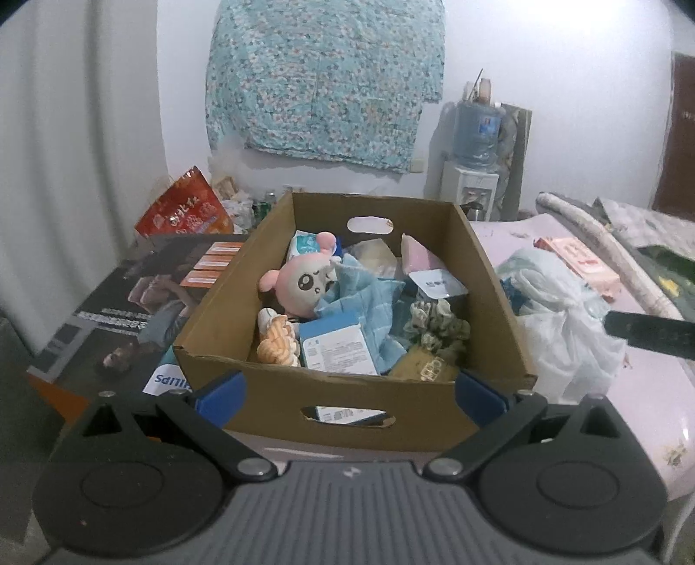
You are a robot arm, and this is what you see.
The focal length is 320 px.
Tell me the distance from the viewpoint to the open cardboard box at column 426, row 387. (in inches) 8.8 in
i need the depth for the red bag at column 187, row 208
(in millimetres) 1303 mm
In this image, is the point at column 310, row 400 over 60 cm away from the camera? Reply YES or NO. NO
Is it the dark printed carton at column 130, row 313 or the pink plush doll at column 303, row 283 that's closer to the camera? the pink plush doll
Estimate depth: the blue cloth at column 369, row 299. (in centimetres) 39.6 cm
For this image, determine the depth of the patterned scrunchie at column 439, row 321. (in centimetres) 36.3 cm
